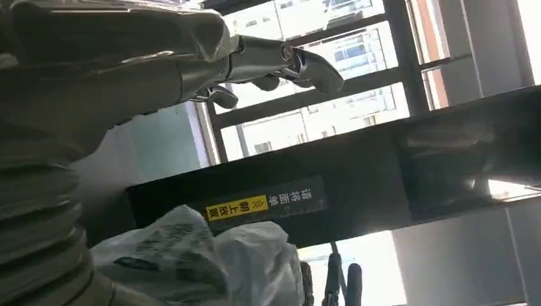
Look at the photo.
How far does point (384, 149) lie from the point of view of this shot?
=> 34.7cm.
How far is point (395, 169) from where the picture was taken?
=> 34.5cm.
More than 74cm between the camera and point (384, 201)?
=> No.
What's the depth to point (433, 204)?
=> 34.2cm.
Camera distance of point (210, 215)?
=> 38.4cm.
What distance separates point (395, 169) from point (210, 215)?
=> 25.3cm.
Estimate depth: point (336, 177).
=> 35.5cm.
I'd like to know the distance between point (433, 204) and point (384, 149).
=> 9.2cm.
